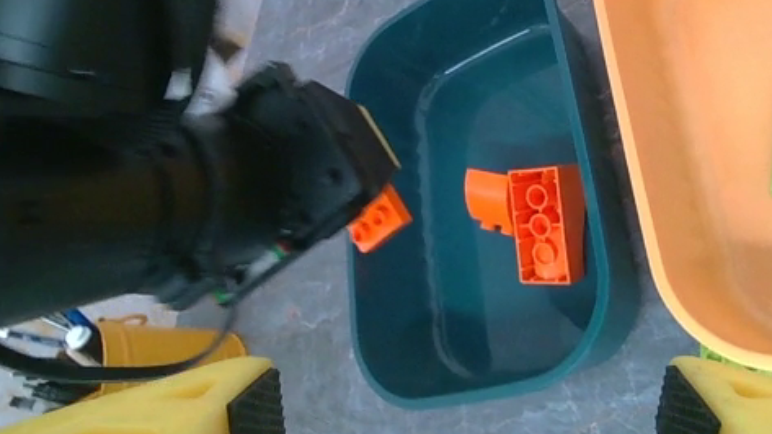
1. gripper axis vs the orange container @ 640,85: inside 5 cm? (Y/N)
N
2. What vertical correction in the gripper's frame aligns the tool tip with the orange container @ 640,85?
4.2 cm down
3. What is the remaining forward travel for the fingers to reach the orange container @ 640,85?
23.6 cm
